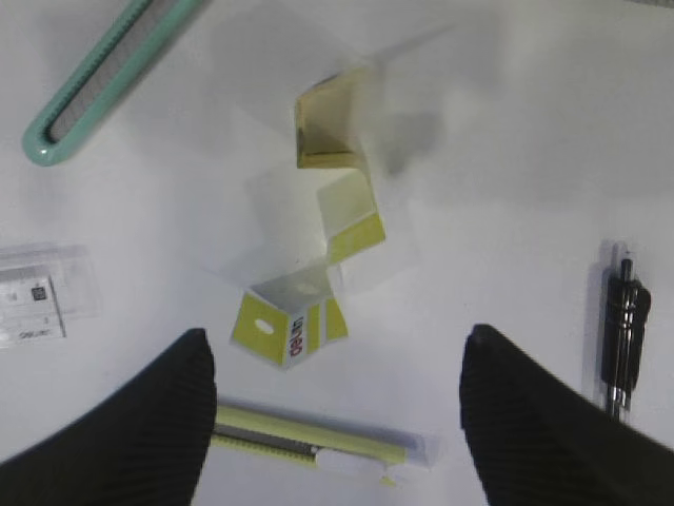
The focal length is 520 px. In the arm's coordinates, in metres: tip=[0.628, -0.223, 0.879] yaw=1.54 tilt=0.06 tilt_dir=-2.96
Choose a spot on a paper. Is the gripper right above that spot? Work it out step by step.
Paper: pixel (328, 221)
Going straight down, the gripper lands at: (333, 252)
Error right in the image ≈ -0.001 m
Error up in the image ≈ 0.000 m
Image right, in the arm's axes = (cos(yaw), sin(yaw)) = (cos(1.54), sin(1.54)) = (0.031, 1.000)
Image up, in the arm's axes = (-sin(yaw), cos(yaw)) = (-1.000, 0.031)
Move = error right · image right + error up · image up = -0.001 · (0.031, 1.000) + 0.000 · (-1.000, 0.031) = (0.000, -0.001) m
Target = tip + move = (0.628, -0.223) + (0.000, -0.001) = (0.628, -0.224) m
Distance to move = √(0.000² + (-0.001)²) = 0.001 m
Lined up (within 0.02 m)? 0.001 < 0.02, so yes
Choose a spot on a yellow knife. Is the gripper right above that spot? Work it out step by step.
Yellow knife: pixel (317, 444)
Going straight down, the gripper lands at: (333, 252)
Error right in the image ≈ -0.006 m
Error up in the image ≈ -0.089 m
Image right, in the arm's axes = (cos(yaw), sin(yaw)) = (cos(1.54), sin(1.54)) = (0.031, 1.000)
Image up, in the arm's axes = (-sin(yaw), cos(yaw)) = (-1.000, 0.031)
Move = error right · image right + error up · image up = -0.006 · (0.031, 1.000) + (-0.089) · (-1.000, 0.031) = (0.089, -0.009) m
Target = tip + move = (0.628, -0.223) + (0.089, -0.009) = (0.717, -0.232) m
Distance to move = √(0.089² + (-0.009)²) = 0.089 m
Lined up (within 0.02 m)? 0.089 ≥ 0.02, so no
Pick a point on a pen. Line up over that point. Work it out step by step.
Pen: pixel (621, 328)
Going straight down, the gripper lands at: (333, 252)
Error right in the image ≈ 0.111 m
Error up in the image ≈ -0.039 m
Image right, in the arm's axes = (cos(yaw), sin(yaw)) = (cos(1.54), sin(1.54)) = (0.031, 1.000)
Image up, in the arm's axes = (-sin(yaw), cos(yaw)) = (-1.000, 0.031)
Move = error right · image right + error up · image up = 0.111 · (0.031, 1.000) + (-0.039) · (-1.000, 0.031) = (0.042, 0.110) m
Target = tip + move = (0.628, -0.223) + (0.042, 0.110) = (0.670, -0.113) m
Distance to move = √(0.042² + 0.110²) = 0.118 m
Lined up already (within 0.02 m)? 0.118 ≥ 0.02, so no
